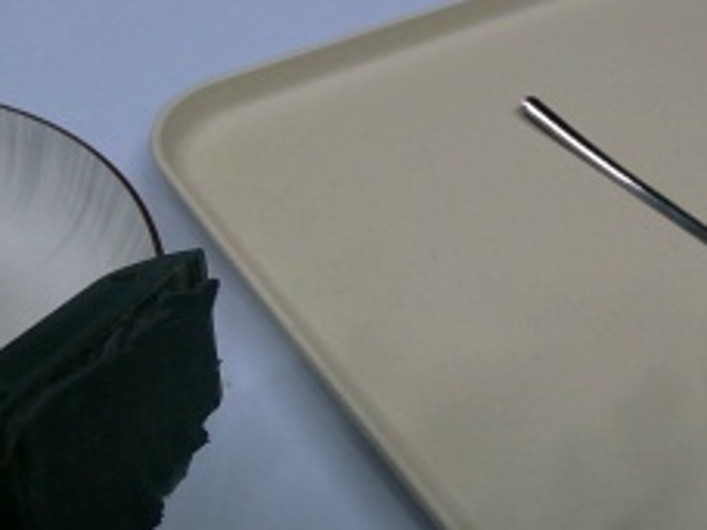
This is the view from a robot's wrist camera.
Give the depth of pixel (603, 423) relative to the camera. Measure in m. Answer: 0.165 meters
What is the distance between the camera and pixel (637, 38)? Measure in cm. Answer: 29.0 centimeters
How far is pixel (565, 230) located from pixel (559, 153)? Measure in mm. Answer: 40 millimeters
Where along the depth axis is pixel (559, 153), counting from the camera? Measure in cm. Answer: 23.6 centimeters
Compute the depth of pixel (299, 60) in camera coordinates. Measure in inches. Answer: 10.1 inches
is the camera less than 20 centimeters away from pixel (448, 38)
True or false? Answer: false
